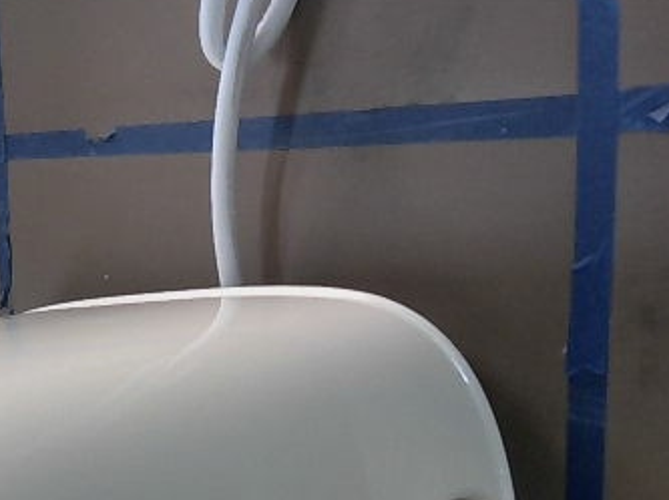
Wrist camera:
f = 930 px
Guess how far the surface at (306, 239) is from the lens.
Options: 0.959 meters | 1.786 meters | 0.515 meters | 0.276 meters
0.276 meters
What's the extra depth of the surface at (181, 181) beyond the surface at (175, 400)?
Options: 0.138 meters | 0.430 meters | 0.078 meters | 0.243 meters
0.138 meters
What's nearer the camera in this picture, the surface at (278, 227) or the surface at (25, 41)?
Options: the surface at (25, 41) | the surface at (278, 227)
the surface at (278, 227)
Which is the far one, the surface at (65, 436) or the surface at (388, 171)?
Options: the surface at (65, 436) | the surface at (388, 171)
the surface at (388, 171)
